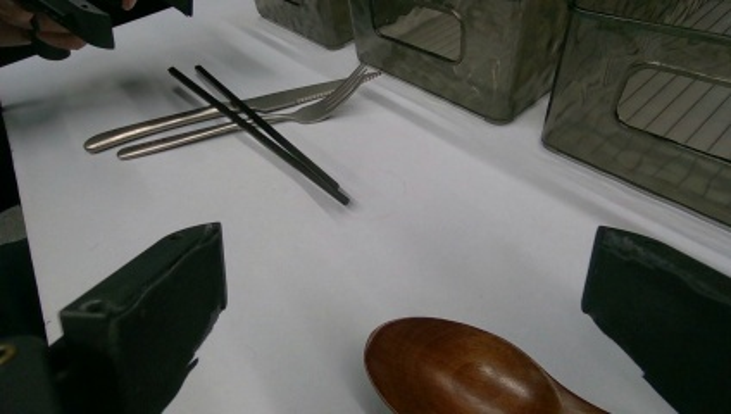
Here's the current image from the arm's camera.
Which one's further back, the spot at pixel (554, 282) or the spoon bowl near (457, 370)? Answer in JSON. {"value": "spot at pixel (554, 282)"}
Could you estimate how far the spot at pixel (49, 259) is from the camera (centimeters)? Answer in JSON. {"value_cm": 21.4}
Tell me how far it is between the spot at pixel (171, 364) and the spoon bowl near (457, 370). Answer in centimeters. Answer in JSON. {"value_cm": 9.3}
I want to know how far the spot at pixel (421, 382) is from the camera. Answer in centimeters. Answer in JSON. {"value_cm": 12.4}
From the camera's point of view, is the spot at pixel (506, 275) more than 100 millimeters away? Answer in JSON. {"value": true}
